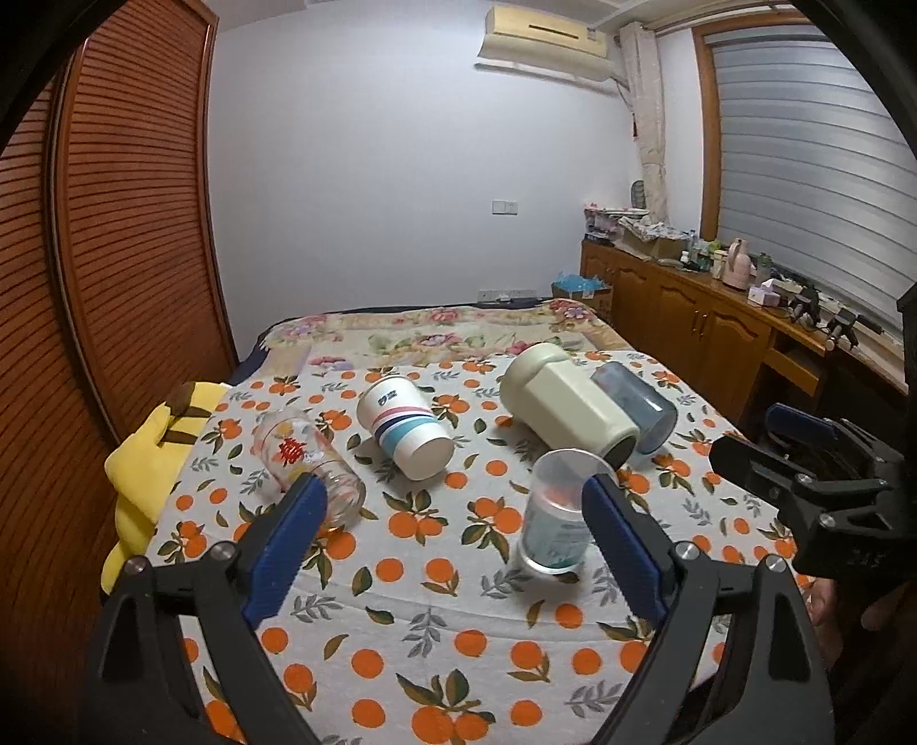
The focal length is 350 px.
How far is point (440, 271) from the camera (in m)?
2.223
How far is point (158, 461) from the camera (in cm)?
39.4
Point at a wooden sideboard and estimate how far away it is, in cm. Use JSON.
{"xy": [717, 327], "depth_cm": 124.7}
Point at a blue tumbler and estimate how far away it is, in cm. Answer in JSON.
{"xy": [637, 404], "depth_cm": 33.3}
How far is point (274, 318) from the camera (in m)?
2.116
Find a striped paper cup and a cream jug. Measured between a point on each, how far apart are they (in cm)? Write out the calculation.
Striped paper cup: pixel (404, 427), depth ≈ 30.0 cm
Cream jug: pixel (565, 410), depth ≈ 30.5 cm
Difference in the image plane ≈ 14.3 cm
Depth difference = 30.5 - 30.0 = 0.5 cm
Total distance = √(difference in the image plane² + depth difference²) = √(14.3² + 0.5²) = 14.3 cm
